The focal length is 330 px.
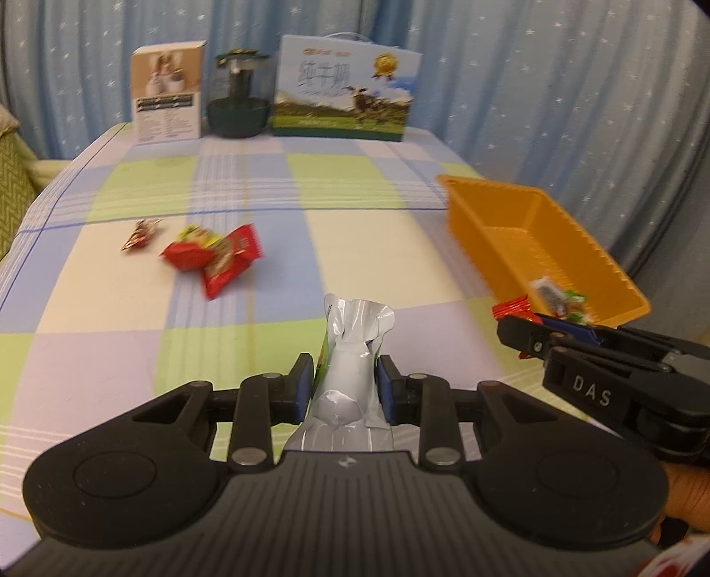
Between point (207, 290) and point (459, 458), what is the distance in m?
0.271

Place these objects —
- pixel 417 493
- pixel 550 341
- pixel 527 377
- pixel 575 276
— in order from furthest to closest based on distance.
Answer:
pixel 575 276, pixel 527 377, pixel 550 341, pixel 417 493

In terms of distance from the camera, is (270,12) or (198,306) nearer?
(198,306)

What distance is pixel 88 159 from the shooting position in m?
0.445

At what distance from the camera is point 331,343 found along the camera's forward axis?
0.154m

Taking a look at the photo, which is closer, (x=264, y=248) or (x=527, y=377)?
(x=527, y=377)

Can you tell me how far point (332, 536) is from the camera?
41 millimetres

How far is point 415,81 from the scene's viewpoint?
0.573 meters

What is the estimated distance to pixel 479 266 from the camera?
0.372 metres

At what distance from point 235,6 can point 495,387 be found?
0.956m

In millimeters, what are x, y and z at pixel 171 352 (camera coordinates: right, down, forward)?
(-142, 58, 239)

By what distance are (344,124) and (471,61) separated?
0.430 m

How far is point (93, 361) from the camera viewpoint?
21.1cm

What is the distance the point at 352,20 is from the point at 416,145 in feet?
1.122

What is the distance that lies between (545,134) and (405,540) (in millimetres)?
1105

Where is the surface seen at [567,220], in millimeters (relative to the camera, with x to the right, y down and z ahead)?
(329, -90, 409)

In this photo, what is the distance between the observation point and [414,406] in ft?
0.320

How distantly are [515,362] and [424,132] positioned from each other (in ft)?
2.155

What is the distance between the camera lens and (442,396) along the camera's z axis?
3.44 inches

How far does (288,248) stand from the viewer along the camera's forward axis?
355 mm

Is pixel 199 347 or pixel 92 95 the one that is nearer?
pixel 199 347

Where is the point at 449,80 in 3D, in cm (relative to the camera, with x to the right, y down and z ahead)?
(27.3, -53.1, 73.2)

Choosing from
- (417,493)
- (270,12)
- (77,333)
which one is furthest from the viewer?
(270,12)
